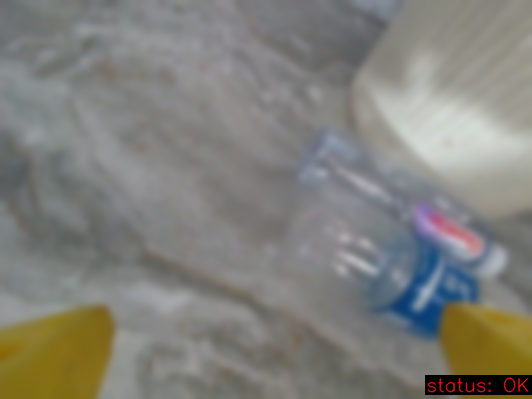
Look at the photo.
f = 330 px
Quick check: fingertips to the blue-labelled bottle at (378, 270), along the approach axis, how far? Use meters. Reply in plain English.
Moving straight along its axis, the tool tip reaches the level of the blue-labelled bottle at (378, 270) after 0.09 meters.
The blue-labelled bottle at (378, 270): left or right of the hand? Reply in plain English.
Measured against the claw, the blue-labelled bottle at (378, 270) lies right.
